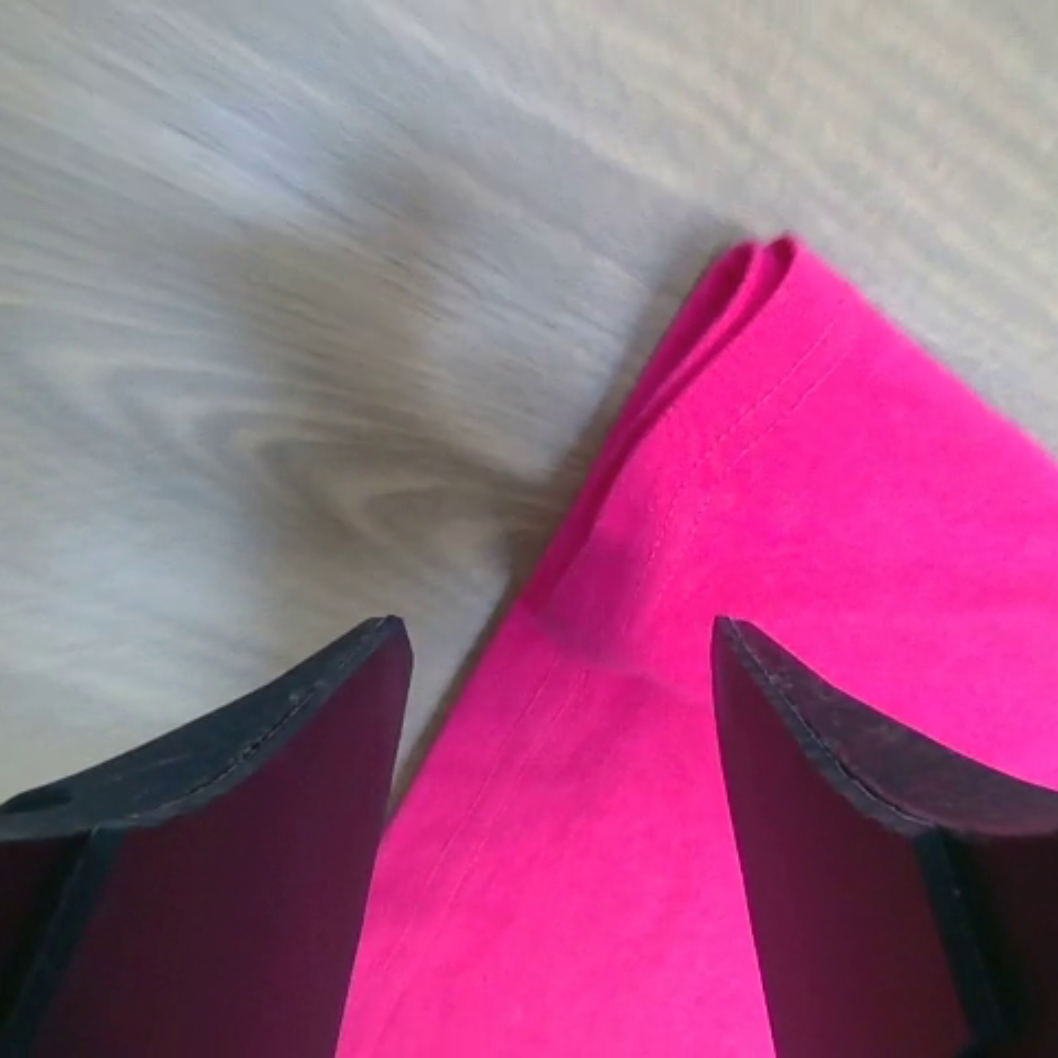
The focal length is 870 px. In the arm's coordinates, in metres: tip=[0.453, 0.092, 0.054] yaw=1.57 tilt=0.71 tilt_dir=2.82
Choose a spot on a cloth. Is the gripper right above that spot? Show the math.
Cloth: pixel (799, 479)
Where the gripper would land: (526, 588)
Offset right in the image ≈ 0.055 m
Offset up in the image ≈ 0.021 m
Image right, in the arm's axes = (cos(yaw), sin(yaw)) = (cos(1.57), sin(1.57)) = (0.001, 1.000)
Image up, in the arm's axes = (-sin(yaw), cos(yaw)) = (-1.000, 0.001)
Move = offset right * image right + offset up * image up = 0.055 * (0.001, 1.000) + 0.021 * (-1.000, 0.001) = (-0.021, 0.055) m
Target = tip + move = (0.453, 0.092) + (-0.021, 0.055) = (0.432, 0.147) m
Length of the move = sqrt((-0.021)^2 + 0.055^2) = 0.059 m
Lined up (within 0.02 m)? 0.059 >= 0.02, so no
